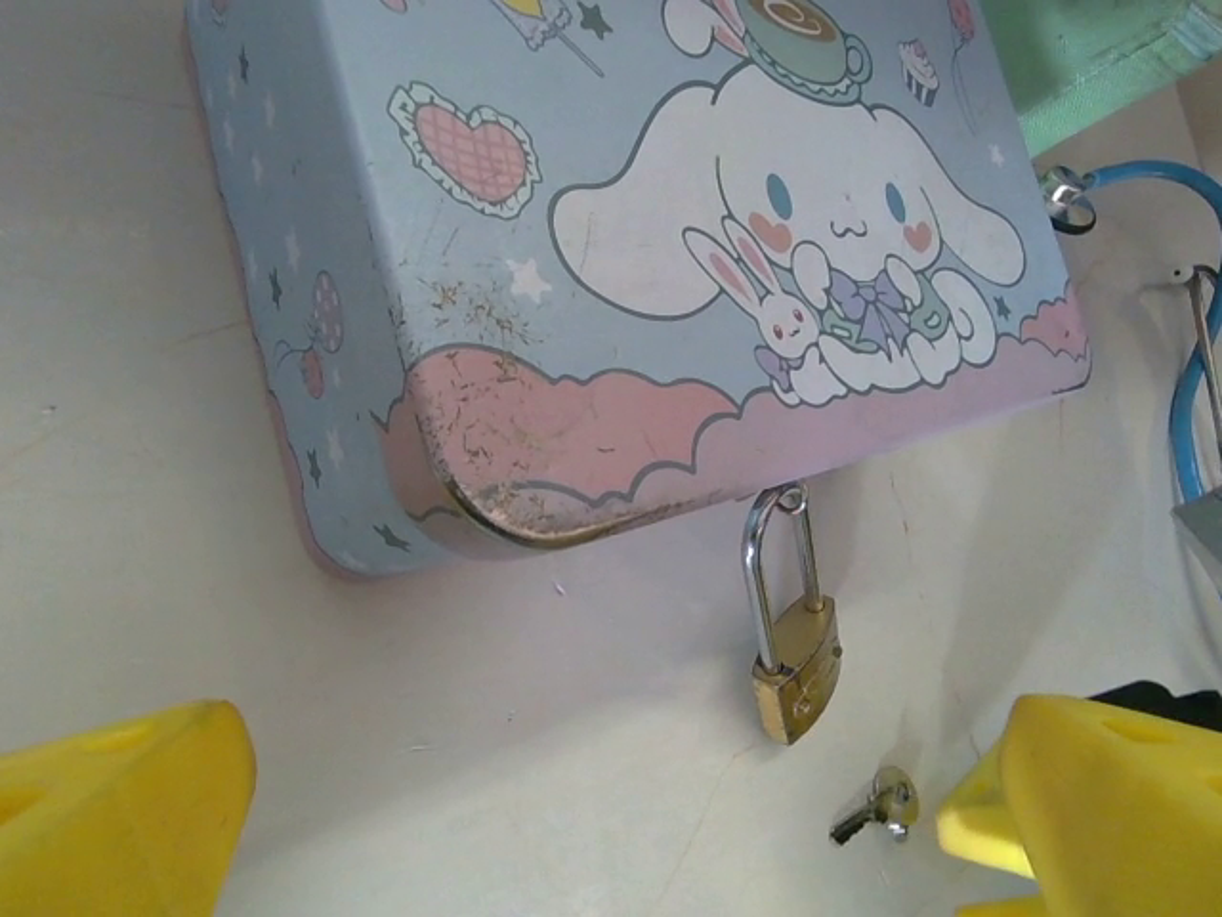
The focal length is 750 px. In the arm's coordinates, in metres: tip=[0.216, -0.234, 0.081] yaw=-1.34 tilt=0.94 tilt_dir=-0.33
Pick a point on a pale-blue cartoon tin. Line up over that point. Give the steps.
Pale-blue cartoon tin: at (575, 251)
Going straight down, the gripper lands at: (421, 722)
Error right in the picture ≈ -0.012 m (measured parallel to the ground, though from here the point appears right of the landing spot)
Error up in the picture ≈ 0.061 m
Picture right, in the arm's axes = (cos(yaw), sin(yaw)) = (cos(-1.34), sin(-1.34)) = (0.229, -0.973)
Picture up, in the arm's axes = (-sin(yaw), cos(yaw)) = (0.973, 0.229)
Move = error right × picture right + error up × picture up = -0.012 × (0.229, -0.973) + 0.061 × (0.973, 0.229) = (0.057, 0.026) m
Goal = tip + move = (0.216, -0.234) + (0.057, 0.026) = (0.273, -0.208) m
Length of the move = √(0.057² + 0.026²) = 0.063 m
Lined up already (within 0.02 m)? 0.063 ≥ 0.02, so no
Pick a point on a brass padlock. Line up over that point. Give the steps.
Brass padlock: at (797, 673)
Going straight down, the gripper lands at: (421, 722)
Error right in the picture ≈ 0.083 m
Error up in the picture ≈ 0.009 m
Picture right, in the arm's axes = (cos(yaw), sin(yaw)) = (cos(-1.34), sin(-1.34)) = (0.229, -0.973)
Picture up, in the arm's axes = (-sin(yaw), cos(yaw)) = (0.973, 0.229)
Move = error right × picture right + error up × picture up = 0.083 × (0.229, -0.973) + 0.009 × (0.973, 0.229) = (0.028, -0.079) m
Goal = tip + move = (0.216, -0.234) + (0.028, -0.079) = (0.244, -0.313) m
Length of the move = √(0.028² + (-0.079)²) = 0.084 m
Lined up already (within 0.02 m)? 0.084 ≥ 0.02, so no
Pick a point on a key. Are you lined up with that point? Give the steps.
Key: at (873, 809)
Going straight down, the gripper lands at: (421, 722)
Error right in the picture ≈ 0.132 m
Error up in the picture ≈ -0.027 m
Picture right, in the arm's axes = (cos(yaw), sin(yaw)) = (cos(-1.34), sin(-1.34)) = (0.229, -0.973)
Picture up, in the arm's axes = (-sin(yaw), cos(yaw)) = (0.973, 0.229)
Move = error right × picture right + error up × picture up = 0.132 × (0.229, -0.973) + (-0.027) × (0.973, 0.229) = (0.004, -0.135) m
Goal = tip + move = (0.216, -0.234) + (0.004, -0.135) = (0.220, -0.369) m
Length of the move = √(0.004² + (-0.135)²) = 0.135 m
Lined up (within 0.02 m)? 0.135 ≥ 0.02, so no
